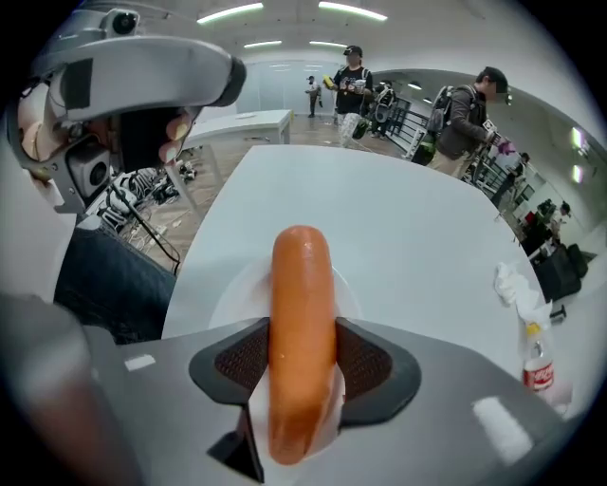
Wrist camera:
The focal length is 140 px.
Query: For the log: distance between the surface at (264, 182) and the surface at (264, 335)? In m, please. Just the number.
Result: 0.236
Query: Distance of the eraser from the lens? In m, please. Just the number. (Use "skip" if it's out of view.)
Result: skip
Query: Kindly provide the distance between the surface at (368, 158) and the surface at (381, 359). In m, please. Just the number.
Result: 0.425
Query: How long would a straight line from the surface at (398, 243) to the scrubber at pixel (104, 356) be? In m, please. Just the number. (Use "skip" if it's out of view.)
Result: skip
